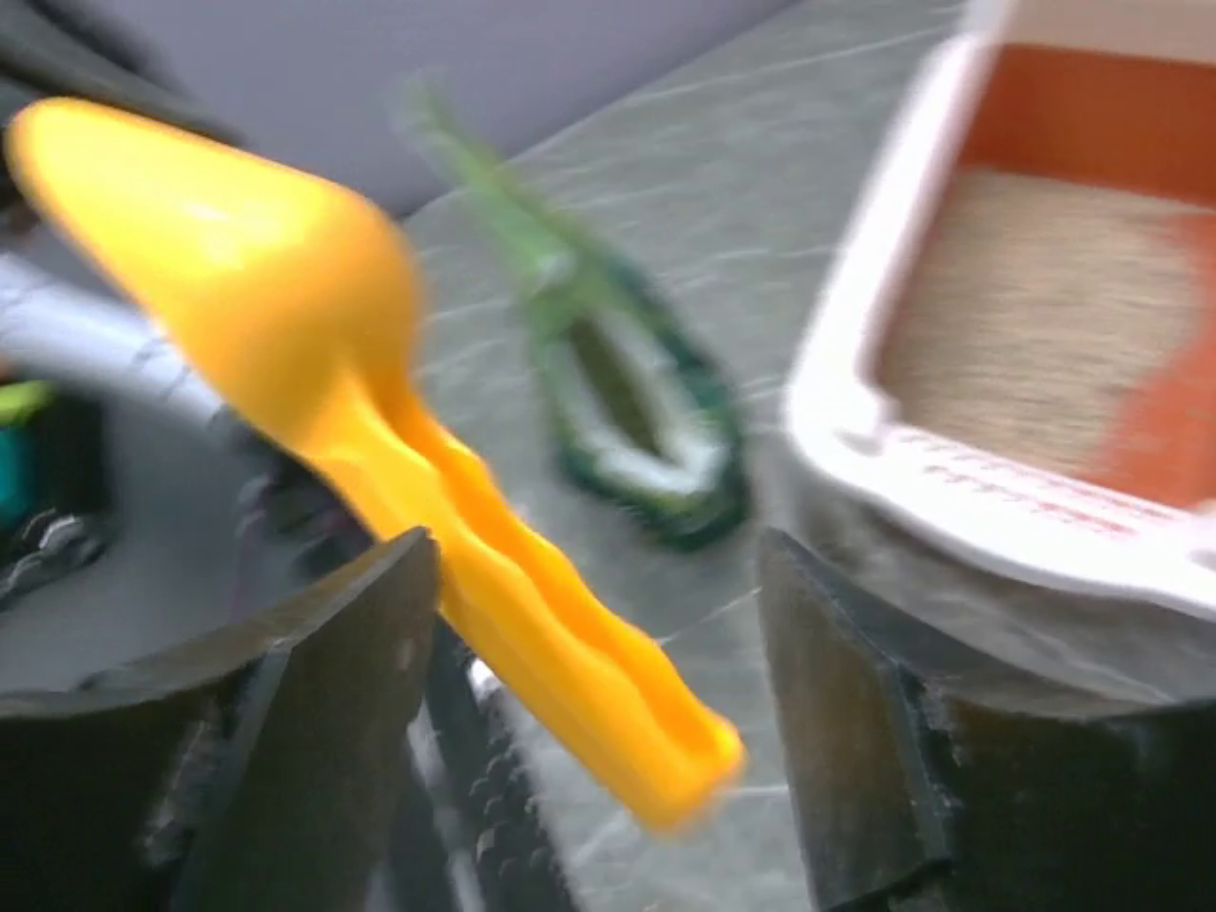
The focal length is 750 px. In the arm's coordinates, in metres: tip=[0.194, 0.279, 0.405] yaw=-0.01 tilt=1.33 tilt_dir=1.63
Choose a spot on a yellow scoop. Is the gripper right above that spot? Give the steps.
Yellow scoop: pixel (276, 276)
Spot straight below the gripper: (762, 729)
Gap right in the picture ≈ -0.057 m
Gap up in the picture ≈ 0.048 m
Picture right, in the arm's axes = (cos(yaw), sin(yaw)) = (cos(-0.01), sin(-0.01)) = (1.000, -0.010)
Picture up, in the arm's axes = (-sin(yaw), cos(yaw)) = (0.010, 1.000)
Move = gap right × picture right + gap up × picture up = -0.057 × (1.000, -0.010) + 0.048 × (0.010, 1.000) = (-0.057, 0.049) m
New position = tip + move = (0.194, 0.279) + (-0.057, 0.049) = (0.137, 0.328) m
Distance to move = √((-0.057)² + 0.049²) = 0.075 m
Lined up (within 0.02 m)? 0.075 ≥ 0.02, so no
